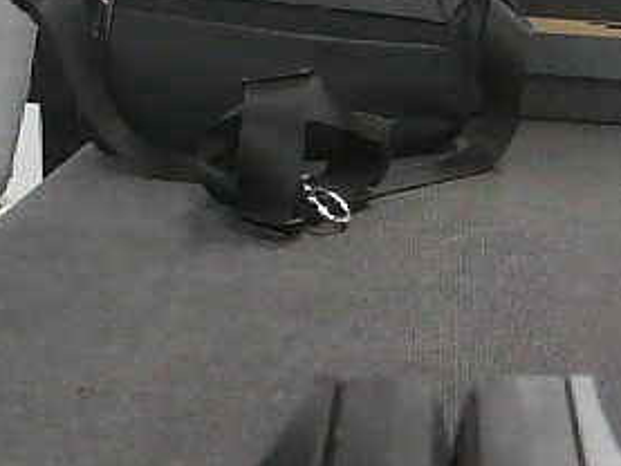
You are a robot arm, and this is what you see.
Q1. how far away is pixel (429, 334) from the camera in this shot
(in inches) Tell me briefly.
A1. From where the picture was taken, pixel (429, 334) is about 20.8 inches away.

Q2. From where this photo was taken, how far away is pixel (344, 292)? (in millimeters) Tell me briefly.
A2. The depth of pixel (344, 292) is 576 millimeters.

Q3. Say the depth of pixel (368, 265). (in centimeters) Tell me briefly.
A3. Relative to the camera, pixel (368, 265) sits at a depth of 61.0 centimeters.

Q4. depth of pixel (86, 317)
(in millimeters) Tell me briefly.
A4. The estimated depth of pixel (86, 317) from the camera is 555 millimeters.

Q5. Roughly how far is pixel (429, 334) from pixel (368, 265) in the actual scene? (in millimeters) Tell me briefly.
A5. The distance from pixel (429, 334) to pixel (368, 265) is 90 millimeters.

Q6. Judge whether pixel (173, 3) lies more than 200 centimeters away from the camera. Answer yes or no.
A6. no

